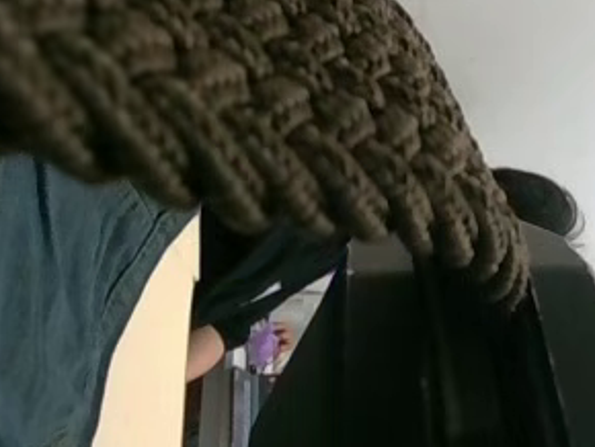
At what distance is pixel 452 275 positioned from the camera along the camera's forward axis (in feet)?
0.241

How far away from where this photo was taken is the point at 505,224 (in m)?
0.065

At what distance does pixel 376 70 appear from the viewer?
66mm

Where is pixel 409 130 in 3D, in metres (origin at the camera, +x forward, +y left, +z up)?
(0.062, -0.009, 0.007)

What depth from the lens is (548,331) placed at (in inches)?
2.51

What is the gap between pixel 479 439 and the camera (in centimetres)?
6.4

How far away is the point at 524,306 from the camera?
0.068 metres

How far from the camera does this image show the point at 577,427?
57 millimetres

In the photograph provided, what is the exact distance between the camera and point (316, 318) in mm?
75

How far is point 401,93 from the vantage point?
0.065m
